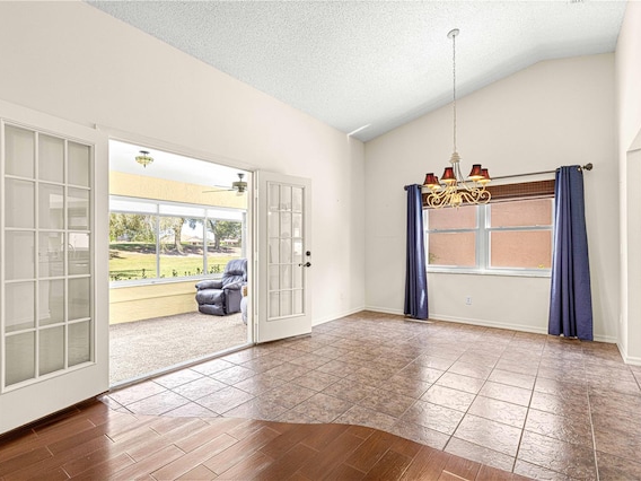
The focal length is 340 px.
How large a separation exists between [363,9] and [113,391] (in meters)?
4.15

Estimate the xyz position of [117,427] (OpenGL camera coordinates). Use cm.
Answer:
(-141, -130, -238)

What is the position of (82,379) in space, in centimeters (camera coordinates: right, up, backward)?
(-187, -110, -270)

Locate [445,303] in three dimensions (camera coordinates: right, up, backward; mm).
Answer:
(2067, -1035, -5517)

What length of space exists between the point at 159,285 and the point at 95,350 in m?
3.76

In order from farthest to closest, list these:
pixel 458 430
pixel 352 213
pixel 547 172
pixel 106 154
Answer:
1. pixel 352 213
2. pixel 547 172
3. pixel 106 154
4. pixel 458 430

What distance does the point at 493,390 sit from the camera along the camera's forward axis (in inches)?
114

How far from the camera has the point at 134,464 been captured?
1.97 meters

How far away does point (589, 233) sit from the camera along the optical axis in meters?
4.35

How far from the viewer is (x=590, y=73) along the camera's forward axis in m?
4.35

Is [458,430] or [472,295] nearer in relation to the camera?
[458,430]

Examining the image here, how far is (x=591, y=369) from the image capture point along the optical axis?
332cm

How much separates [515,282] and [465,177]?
5.74 ft

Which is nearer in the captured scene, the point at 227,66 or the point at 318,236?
the point at 227,66

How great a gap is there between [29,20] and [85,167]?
1055mm

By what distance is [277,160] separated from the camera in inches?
181

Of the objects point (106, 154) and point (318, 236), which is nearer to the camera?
point (106, 154)

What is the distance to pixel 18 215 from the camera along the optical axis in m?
2.41

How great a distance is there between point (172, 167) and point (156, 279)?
86.1 inches

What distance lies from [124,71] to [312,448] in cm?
340

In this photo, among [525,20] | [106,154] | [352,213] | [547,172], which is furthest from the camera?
[352,213]

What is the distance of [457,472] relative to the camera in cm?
185

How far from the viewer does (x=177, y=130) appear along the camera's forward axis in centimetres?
345
